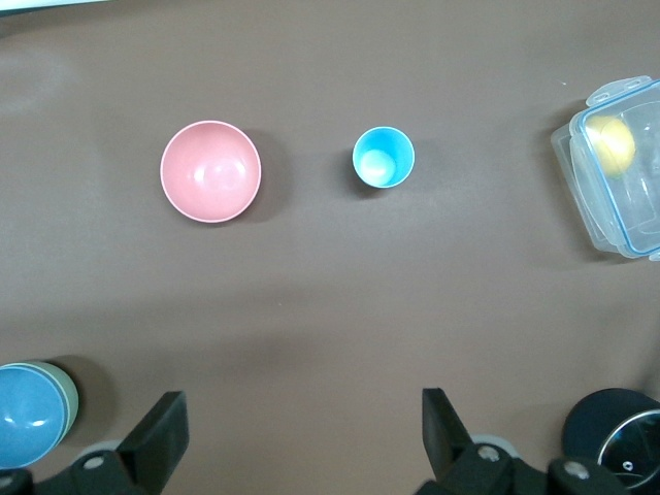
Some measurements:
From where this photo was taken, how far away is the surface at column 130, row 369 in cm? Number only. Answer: 59.1
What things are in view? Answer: There is a pink bowl, a blue cup, a blue bowl stacked in a green one, a clear container with something yellow in it, a black round object and two dark gripper fingers.
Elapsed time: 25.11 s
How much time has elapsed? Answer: The elapsed time is 25.11 s.
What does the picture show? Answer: A view from above of a grey-brown surface with bowls, a cup, a clear container and a black round object, with dark gripper fingers at the bottom edge.
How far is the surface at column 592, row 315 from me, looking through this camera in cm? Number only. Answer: 57.8
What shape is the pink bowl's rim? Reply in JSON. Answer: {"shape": "round"}
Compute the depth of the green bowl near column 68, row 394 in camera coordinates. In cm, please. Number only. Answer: 55.2
